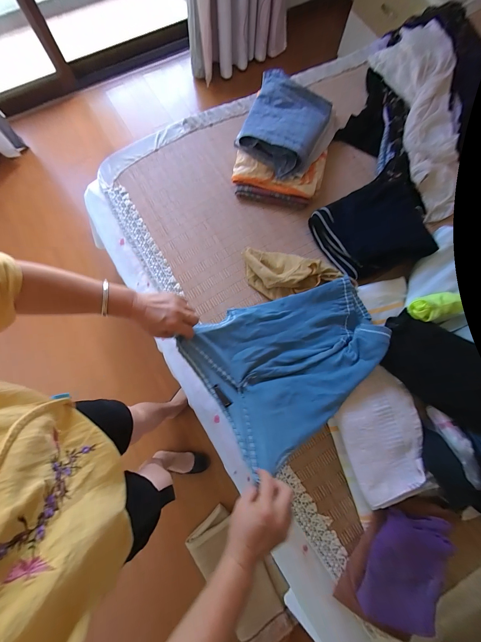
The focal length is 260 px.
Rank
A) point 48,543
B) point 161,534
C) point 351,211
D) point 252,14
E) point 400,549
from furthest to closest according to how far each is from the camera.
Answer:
point 252,14, point 161,534, point 351,211, point 400,549, point 48,543

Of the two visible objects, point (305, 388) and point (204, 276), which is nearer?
point (305, 388)

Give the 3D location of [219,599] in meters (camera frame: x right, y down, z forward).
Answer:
(-0.024, 0.328, 0.304)

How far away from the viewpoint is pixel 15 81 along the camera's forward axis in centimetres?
173.2

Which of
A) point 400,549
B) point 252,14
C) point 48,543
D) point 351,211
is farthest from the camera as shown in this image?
point 252,14

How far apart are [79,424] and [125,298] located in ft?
0.629

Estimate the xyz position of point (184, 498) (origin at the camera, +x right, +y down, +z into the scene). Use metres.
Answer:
(-0.251, 0.789, 1.148)

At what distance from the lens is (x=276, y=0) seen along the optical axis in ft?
4.954

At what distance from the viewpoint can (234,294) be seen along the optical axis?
0.716 m

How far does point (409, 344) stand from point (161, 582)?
3.796 feet

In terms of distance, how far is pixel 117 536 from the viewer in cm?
36.9

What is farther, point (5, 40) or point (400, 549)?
point (5, 40)

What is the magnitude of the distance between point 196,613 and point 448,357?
2.276 feet

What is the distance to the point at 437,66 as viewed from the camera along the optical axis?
0.920 metres

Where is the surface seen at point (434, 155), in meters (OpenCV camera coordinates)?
(0.620, -0.530, 0.823)

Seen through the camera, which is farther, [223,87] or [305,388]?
[223,87]

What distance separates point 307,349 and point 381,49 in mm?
1234

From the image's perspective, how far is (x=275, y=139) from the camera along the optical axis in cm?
70.9

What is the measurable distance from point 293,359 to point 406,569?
1.613 feet

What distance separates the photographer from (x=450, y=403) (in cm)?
60.0

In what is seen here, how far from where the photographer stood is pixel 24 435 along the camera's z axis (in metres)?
0.248

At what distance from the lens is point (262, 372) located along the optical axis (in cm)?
57.4

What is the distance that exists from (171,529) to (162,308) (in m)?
1.094
